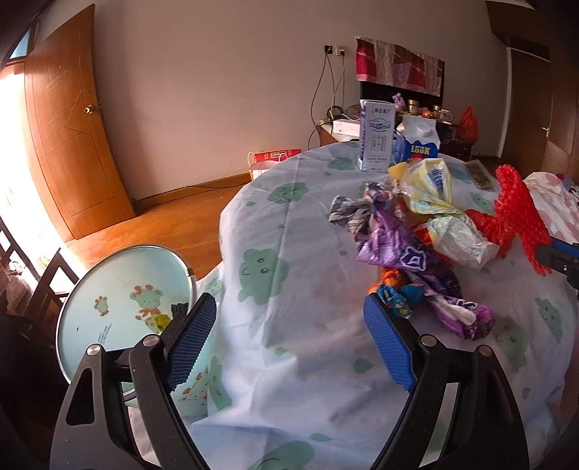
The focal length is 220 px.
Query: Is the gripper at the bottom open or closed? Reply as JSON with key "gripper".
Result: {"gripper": "open"}
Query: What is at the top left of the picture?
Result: a wooden door
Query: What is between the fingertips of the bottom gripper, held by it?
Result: nothing
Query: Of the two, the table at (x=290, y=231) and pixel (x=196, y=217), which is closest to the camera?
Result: table at (x=290, y=231)
